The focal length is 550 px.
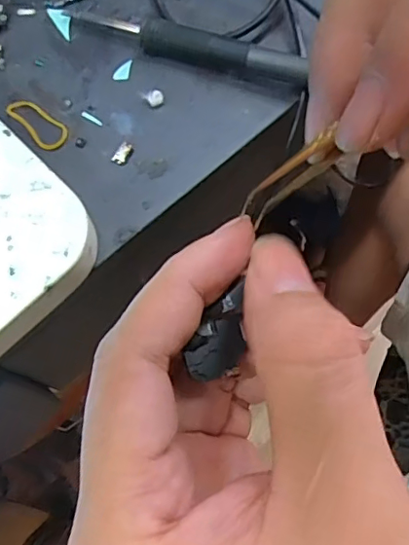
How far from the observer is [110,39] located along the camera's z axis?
0.29 meters

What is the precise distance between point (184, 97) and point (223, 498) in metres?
0.21

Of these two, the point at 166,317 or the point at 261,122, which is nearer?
the point at 166,317

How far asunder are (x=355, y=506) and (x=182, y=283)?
65 millimetres

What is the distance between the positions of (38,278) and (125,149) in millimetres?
83

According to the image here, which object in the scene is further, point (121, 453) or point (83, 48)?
point (83, 48)

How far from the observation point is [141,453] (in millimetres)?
120

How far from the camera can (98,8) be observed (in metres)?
0.30

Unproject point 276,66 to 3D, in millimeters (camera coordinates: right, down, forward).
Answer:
(34, -99, 270)

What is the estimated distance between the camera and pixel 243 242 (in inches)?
5.92

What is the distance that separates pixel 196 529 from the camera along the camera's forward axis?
0.378 ft

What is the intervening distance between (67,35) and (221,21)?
0.265 ft

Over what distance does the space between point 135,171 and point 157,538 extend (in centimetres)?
18.7

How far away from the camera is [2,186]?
0.765 ft

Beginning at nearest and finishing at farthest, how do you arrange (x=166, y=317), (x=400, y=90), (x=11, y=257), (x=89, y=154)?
(x=400, y=90) → (x=166, y=317) → (x=11, y=257) → (x=89, y=154)

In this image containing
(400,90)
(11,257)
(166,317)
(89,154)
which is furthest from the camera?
(89,154)

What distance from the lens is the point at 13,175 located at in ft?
0.77

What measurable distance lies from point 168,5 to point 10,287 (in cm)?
17.6

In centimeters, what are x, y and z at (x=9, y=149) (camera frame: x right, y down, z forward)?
(-8.6, -5.4, 23.9)

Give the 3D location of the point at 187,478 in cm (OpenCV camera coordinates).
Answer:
(-0.4, 4.8, 12.6)

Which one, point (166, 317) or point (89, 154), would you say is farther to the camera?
point (89, 154)

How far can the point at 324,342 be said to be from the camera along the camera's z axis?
4.54 inches

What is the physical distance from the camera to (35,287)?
0.22 metres
